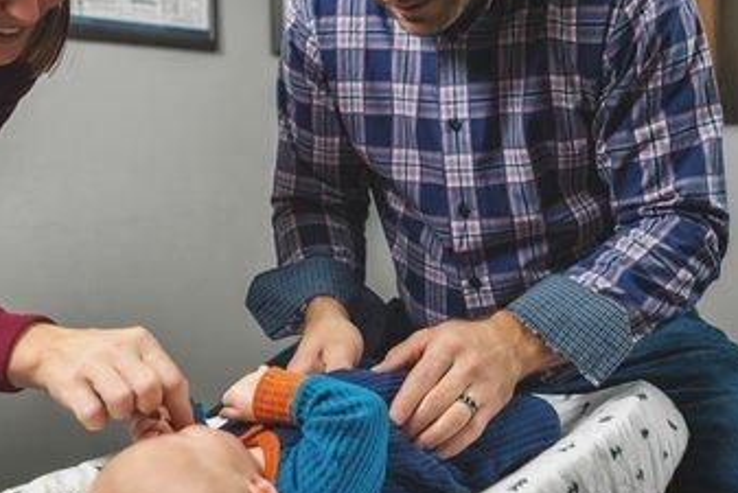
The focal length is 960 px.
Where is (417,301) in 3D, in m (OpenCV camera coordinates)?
(0.08, 0.09, 1.61)

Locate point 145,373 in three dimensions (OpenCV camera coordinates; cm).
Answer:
(-21, 12, 90)

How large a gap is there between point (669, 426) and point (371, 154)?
1.97 ft

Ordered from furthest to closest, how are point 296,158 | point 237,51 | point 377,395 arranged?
1. point 237,51
2. point 296,158
3. point 377,395

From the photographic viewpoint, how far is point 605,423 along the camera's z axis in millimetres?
1141

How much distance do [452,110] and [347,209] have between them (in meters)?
0.30

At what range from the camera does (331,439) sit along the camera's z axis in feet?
3.20

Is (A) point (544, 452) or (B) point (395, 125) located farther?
(B) point (395, 125)

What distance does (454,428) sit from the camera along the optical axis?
1.08m

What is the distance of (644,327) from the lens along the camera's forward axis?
1300mm

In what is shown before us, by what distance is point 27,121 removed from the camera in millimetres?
1951

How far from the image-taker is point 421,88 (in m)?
1.47

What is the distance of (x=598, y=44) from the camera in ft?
4.49

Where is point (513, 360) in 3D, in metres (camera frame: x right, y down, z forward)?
(0.17, 0.13, 1.18)

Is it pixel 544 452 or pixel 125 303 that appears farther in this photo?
pixel 125 303

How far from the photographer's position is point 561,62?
1.39 m

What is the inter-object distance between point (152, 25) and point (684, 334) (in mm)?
1341

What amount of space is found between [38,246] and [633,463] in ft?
4.38

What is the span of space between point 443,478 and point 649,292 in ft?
1.27

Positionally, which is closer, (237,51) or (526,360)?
(526,360)

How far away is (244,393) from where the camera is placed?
1.09 m

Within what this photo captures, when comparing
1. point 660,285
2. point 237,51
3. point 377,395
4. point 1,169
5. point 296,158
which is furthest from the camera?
point 237,51

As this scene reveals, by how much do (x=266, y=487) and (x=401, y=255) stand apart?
720mm
